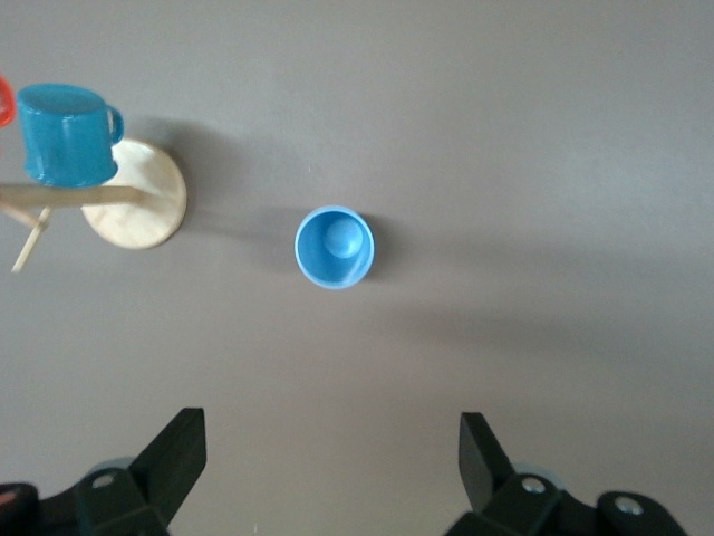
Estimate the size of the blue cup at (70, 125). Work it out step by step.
Physical size ≈ 8.8 cm
Edge pixels: (70, 86), (70, 187)
Size in pixels = 187 - 86 = 101 px
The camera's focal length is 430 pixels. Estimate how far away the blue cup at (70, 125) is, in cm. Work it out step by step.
Distance from the camera = focal length · physical size / size in pixels = 430 · 8.8 / 101 = 37.5 cm
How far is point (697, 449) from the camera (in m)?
0.556
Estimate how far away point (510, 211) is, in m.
0.511
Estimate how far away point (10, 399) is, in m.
0.590
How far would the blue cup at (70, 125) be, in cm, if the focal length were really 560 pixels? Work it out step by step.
Distance from the camera = focal length · physical size / size in pixels = 560 · 8.8 / 101 = 48.8 cm
